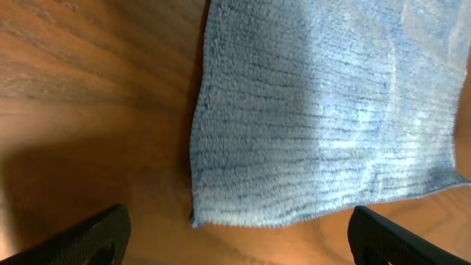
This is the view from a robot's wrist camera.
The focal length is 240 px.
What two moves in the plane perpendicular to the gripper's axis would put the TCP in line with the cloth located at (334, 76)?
Right by 6.5 cm and up by 3.7 cm.
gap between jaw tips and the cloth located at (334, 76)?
11.5 cm.
